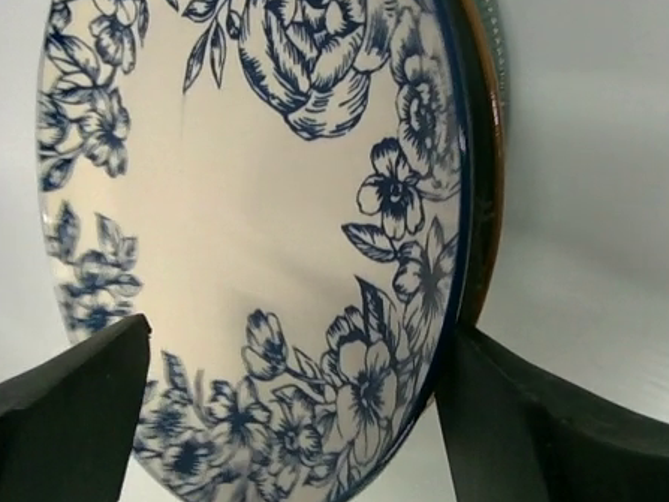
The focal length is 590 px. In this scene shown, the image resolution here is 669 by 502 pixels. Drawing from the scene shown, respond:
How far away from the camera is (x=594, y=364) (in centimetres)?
17.8

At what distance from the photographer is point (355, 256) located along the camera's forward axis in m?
0.157

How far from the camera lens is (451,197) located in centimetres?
13.2

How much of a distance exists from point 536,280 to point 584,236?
20 millimetres

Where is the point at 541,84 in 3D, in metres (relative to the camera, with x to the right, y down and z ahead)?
(0.060, -0.048, 0.173)

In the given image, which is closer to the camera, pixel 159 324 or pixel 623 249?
pixel 623 249

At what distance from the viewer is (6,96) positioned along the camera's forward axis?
34.6cm

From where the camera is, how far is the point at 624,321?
171 millimetres

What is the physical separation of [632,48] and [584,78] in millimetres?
13

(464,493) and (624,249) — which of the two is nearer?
(464,493)

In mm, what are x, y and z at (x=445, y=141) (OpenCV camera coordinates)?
(24, -24, 132)

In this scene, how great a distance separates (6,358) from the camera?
1.342 feet

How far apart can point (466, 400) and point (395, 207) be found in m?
0.050

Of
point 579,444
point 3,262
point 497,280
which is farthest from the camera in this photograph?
point 3,262

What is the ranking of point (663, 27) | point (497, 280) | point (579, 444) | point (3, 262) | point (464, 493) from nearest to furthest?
point (579, 444) → point (464, 493) → point (663, 27) → point (497, 280) → point (3, 262)

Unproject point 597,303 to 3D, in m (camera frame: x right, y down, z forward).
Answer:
(0.077, 0.015, 0.175)

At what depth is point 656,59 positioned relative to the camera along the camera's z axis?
0.156 meters

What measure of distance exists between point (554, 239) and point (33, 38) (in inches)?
11.65

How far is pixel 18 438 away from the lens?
0.081m

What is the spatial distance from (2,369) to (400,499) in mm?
328

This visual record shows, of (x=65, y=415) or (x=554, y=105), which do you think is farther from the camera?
(x=554, y=105)

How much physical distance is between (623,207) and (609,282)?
2.2cm

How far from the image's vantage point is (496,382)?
0.325 ft
